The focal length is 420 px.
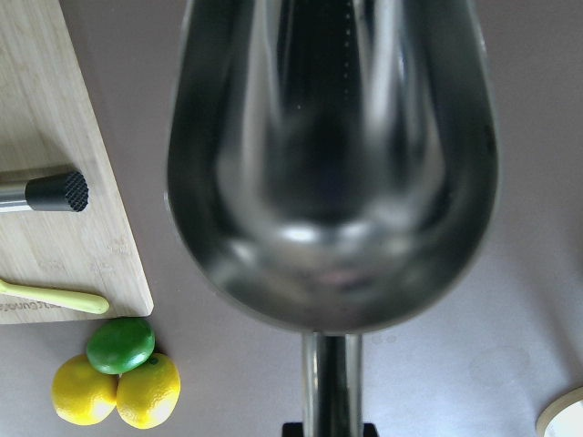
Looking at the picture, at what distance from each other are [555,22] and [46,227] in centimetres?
43.1

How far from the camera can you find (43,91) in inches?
12.00

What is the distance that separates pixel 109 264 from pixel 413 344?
12.86 inches

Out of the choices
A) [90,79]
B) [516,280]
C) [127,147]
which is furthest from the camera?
[516,280]

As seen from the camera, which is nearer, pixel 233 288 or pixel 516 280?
pixel 233 288

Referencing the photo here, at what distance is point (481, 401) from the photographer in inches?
20.58

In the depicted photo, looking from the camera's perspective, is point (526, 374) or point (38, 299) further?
point (526, 374)

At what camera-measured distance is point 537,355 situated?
1.575ft

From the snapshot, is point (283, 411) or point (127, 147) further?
point (283, 411)

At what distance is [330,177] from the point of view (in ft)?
0.442

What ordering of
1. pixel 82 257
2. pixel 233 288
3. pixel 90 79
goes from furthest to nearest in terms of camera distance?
pixel 82 257 → pixel 90 79 → pixel 233 288

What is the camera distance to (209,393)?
505 millimetres

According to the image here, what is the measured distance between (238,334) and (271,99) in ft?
1.183

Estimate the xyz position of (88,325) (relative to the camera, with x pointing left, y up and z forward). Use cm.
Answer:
(21.4, -11.4, 44.3)

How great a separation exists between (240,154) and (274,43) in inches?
1.52

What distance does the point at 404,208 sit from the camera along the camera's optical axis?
0.136 m

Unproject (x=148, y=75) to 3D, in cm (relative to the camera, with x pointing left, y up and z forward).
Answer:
(10.7, 10.6, 31.4)

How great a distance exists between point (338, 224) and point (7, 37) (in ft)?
0.945

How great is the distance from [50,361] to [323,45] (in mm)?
489

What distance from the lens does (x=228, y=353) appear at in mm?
470

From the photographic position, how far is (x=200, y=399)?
0.511 metres

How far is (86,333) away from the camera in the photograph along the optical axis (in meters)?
0.450

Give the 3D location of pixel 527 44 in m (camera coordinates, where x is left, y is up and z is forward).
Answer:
(-0.172, 0.127, 0.307)
